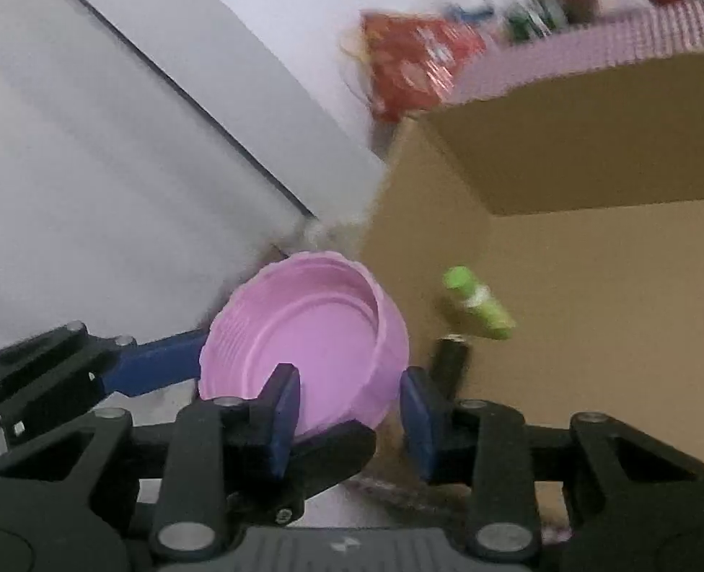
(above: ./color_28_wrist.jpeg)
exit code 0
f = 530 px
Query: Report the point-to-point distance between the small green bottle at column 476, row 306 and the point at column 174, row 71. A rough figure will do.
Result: 1067 mm.
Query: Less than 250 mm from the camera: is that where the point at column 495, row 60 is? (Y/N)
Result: N.
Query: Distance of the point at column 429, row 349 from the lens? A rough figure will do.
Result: 393 mm.
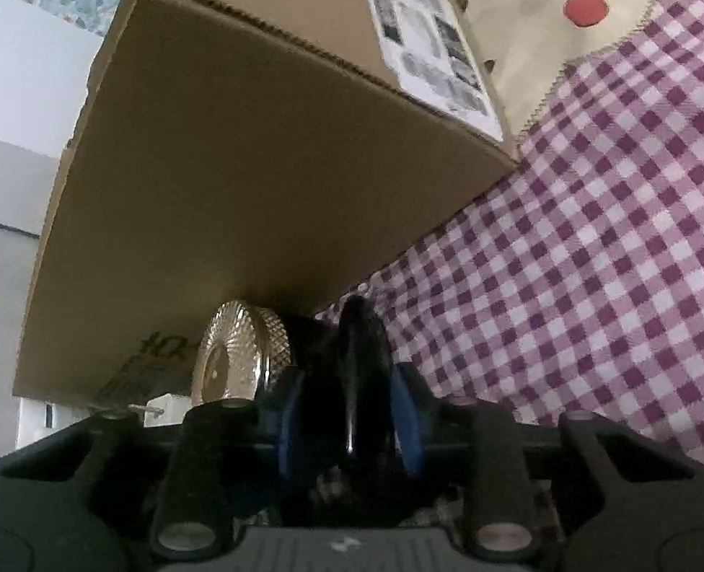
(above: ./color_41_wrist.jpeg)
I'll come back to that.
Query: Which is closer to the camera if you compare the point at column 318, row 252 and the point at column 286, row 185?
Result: The point at column 286, row 185.
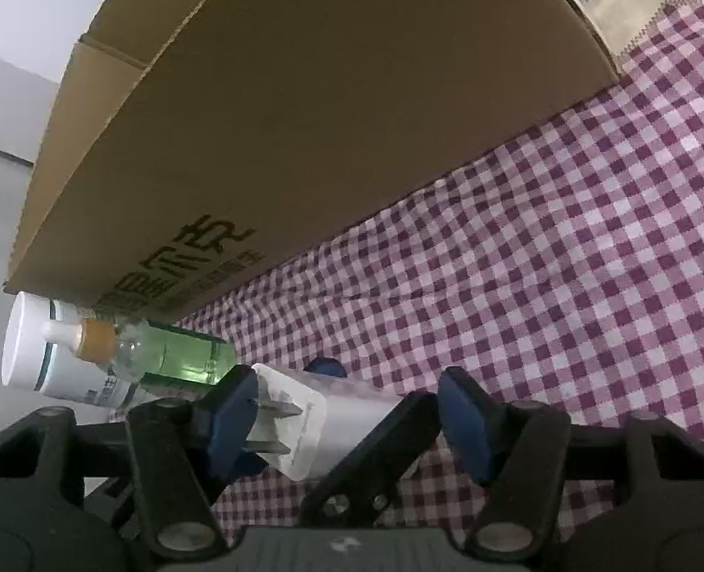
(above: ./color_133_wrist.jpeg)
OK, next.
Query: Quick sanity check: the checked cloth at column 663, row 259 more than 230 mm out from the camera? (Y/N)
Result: N.
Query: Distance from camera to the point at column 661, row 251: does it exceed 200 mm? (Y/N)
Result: N.
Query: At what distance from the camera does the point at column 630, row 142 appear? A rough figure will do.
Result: 160 mm.
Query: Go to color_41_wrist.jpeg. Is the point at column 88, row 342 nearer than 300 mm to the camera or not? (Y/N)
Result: Y.
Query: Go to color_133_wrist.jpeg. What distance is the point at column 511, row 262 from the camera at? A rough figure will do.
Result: 187 mm.
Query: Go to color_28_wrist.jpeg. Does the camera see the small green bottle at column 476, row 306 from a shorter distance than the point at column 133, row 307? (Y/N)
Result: Y.
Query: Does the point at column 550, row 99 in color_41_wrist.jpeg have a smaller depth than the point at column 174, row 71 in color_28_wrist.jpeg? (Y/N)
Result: Y.
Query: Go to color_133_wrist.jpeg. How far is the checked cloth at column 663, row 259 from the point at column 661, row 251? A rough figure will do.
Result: 3 mm.
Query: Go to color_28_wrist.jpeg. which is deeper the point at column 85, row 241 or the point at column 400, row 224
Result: The point at column 85, row 241.
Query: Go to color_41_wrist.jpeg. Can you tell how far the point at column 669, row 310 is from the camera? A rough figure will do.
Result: 98 mm.
